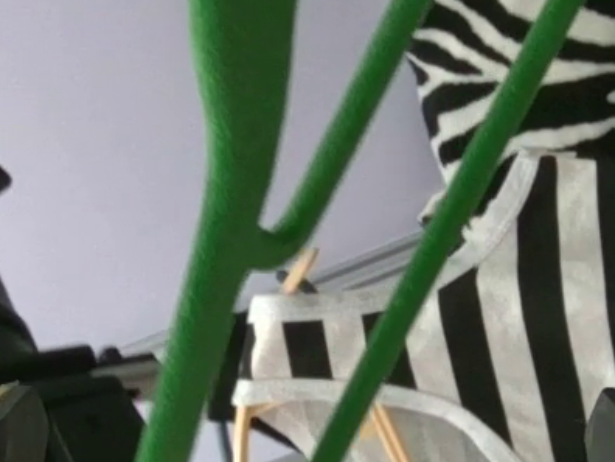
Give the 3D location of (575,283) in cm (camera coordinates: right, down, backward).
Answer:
(12.2, 2.4, -45.6)

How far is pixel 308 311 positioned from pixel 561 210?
129 millimetres

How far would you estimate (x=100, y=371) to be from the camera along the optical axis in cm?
25.0

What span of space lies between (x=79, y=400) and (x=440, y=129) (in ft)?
2.085

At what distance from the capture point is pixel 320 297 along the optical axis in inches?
19.02

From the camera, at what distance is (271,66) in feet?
0.454

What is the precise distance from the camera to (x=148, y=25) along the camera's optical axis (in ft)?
2.879

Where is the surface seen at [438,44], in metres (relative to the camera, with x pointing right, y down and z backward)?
(0.098, -0.138, -0.759)

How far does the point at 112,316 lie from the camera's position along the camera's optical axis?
3.363ft

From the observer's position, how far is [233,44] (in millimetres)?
134

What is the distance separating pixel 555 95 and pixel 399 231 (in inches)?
14.54

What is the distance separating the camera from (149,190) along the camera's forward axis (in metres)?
0.958

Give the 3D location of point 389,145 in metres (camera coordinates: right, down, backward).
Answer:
(0.083, -0.085, -1.023)

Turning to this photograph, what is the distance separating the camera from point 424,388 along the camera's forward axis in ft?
1.600

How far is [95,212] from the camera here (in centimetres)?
96.3
